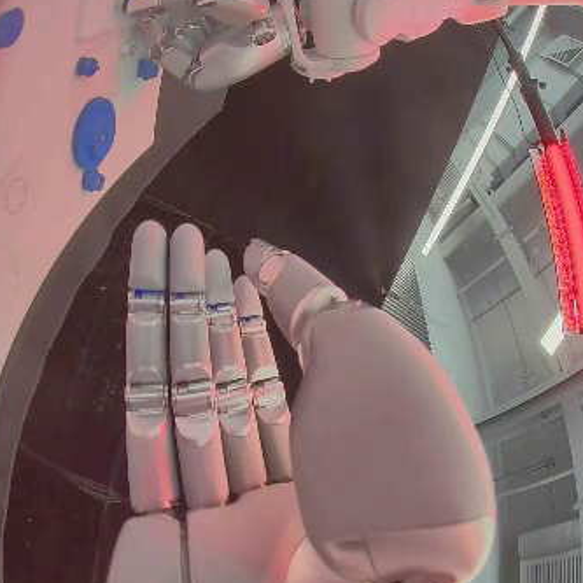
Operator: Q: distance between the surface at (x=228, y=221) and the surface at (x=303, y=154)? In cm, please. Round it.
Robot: 38 cm.
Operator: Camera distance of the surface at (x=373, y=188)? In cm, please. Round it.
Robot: 104 cm.
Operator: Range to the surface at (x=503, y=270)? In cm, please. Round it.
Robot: 193 cm.
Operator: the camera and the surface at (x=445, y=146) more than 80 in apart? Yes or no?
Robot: No.
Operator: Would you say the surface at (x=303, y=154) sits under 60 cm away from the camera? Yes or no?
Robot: No.
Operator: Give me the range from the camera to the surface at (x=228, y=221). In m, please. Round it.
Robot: 0.98 m.
